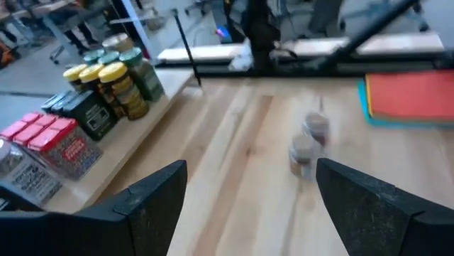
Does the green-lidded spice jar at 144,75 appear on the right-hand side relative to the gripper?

no

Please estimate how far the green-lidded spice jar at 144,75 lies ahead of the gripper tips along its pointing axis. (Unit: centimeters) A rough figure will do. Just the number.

37

